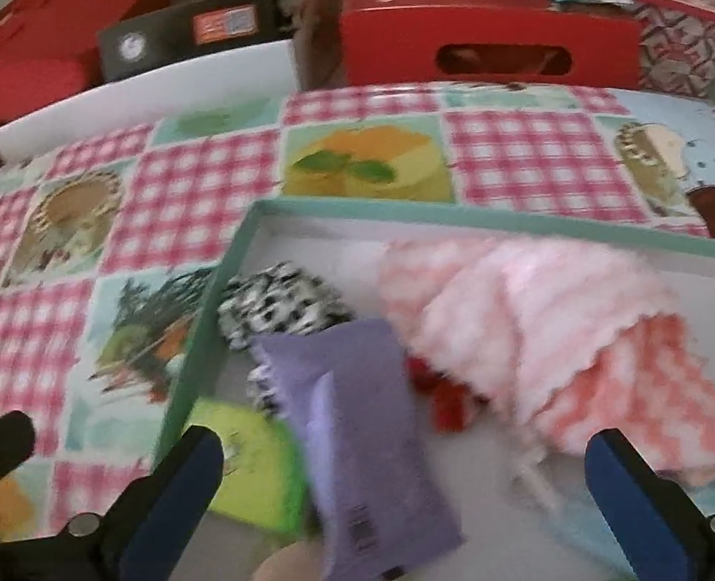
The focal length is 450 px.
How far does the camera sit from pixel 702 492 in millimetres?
126

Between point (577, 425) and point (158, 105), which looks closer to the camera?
point (577, 425)

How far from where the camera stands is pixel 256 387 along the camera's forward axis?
17.7cm

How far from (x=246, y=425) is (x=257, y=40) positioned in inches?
13.91

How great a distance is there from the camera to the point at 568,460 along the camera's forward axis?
170 millimetres

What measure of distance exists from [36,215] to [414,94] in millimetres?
344

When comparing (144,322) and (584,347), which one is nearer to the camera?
(584,347)

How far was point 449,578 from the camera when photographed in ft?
0.495

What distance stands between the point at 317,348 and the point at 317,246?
0.341 feet

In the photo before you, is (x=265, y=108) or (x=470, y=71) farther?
(x=470, y=71)

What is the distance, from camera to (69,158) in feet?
1.164

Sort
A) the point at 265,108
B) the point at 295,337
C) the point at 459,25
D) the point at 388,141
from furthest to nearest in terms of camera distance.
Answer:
the point at 459,25, the point at 265,108, the point at 388,141, the point at 295,337

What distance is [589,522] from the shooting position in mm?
146

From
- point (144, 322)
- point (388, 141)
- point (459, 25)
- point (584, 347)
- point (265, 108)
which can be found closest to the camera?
point (584, 347)

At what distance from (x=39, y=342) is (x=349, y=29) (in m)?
0.376

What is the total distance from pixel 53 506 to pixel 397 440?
194 mm

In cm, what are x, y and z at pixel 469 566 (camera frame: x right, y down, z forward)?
(4.3, 11.2, 15.3)

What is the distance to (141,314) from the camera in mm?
247

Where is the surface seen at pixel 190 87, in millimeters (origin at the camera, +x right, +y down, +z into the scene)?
(-165, -195, 382)

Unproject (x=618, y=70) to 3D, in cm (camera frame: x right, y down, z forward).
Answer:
(28.3, -24.9, 39.3)

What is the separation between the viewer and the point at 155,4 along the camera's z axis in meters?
0.467

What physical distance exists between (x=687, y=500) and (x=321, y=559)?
12.9 cm

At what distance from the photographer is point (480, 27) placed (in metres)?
0.380
